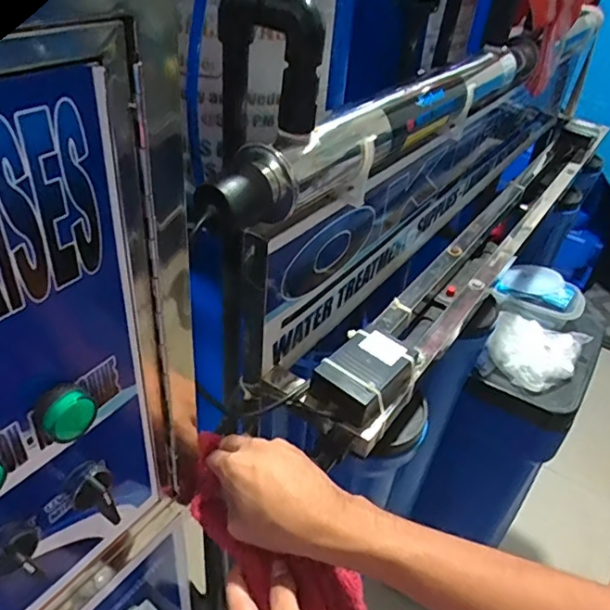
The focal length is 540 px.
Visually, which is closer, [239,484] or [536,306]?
[239,484]

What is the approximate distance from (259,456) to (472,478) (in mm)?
747

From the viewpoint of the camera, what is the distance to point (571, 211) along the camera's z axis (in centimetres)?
119.9

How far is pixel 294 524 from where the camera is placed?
0.39 metres

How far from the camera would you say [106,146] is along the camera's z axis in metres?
0.25

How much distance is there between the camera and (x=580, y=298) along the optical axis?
1038mm

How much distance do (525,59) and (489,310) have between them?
467mm

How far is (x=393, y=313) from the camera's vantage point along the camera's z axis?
63.3 centimetres

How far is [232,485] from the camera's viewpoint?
412 millimetres

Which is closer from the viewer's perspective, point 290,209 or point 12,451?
point 12,451

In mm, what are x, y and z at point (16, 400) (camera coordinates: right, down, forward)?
(-140, 46, 265)

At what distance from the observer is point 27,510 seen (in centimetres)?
30.8

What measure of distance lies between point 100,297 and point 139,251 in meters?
0.03

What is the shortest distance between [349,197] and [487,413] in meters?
0.59

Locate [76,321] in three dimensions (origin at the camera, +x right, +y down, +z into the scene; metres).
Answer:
(-0.116, 0.008, 0.276)

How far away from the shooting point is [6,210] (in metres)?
0.22

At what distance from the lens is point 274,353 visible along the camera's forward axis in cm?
53.7

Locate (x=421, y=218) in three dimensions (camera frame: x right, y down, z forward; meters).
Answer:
(0.167, -0.124, 0.781)

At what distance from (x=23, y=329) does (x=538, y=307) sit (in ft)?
3.14

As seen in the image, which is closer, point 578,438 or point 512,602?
point 512,602

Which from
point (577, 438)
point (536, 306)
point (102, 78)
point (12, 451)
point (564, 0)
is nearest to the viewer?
point (102, 78)

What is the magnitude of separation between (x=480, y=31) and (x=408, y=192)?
0.45 metres

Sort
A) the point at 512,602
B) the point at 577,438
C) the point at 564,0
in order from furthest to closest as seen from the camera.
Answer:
the point at 577,438 > the point at 564,0 > the point at 512,602
